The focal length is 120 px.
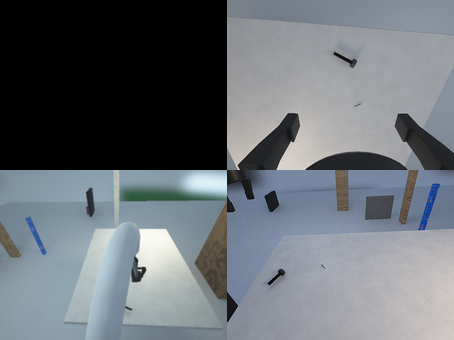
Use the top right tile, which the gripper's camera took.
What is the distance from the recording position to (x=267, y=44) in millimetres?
387

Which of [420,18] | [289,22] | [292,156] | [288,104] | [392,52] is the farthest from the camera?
[420,18]

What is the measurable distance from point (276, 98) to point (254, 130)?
0.720 feet

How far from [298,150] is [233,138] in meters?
0.299

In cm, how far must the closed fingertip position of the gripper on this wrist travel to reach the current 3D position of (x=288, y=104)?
41.3

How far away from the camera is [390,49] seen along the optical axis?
39.0cm

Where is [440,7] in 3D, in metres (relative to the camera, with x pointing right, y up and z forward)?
(0.756, 0.588, 0.935)

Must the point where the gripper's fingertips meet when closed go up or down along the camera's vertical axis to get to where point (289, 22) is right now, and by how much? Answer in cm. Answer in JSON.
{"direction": "up", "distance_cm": 21.9}

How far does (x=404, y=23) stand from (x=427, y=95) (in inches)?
30.26

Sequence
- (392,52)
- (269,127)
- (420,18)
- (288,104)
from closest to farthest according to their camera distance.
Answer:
(392,52) < (288,104) < (269,127) < (420,18)

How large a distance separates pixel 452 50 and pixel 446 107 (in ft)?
4.207

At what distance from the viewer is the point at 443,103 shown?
1.309 meters

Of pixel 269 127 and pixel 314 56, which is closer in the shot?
pixel 314 56

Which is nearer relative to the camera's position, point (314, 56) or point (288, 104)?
point (314, 56)

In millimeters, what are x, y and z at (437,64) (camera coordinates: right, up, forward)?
(319, 70, 409)

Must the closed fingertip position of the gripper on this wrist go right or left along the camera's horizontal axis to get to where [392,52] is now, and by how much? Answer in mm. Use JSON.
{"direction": "right", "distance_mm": 158}

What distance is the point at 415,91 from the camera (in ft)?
1.495

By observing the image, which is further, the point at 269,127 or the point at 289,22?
the point at 269,127

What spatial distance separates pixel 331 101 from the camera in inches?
18.86

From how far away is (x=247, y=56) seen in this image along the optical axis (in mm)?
406

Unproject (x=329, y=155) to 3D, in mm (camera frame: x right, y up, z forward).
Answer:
(-54, -351, 617)

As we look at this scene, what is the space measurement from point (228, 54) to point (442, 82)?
0.732 m

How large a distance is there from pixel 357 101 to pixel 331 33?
0.258m

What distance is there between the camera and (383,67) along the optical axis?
16.37 inches

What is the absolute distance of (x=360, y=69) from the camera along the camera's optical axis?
0.420m

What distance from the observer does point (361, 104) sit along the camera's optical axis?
1.585ft

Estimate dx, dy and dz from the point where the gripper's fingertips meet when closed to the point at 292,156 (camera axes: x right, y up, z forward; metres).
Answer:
(-0.249, -0.324, 0.492)
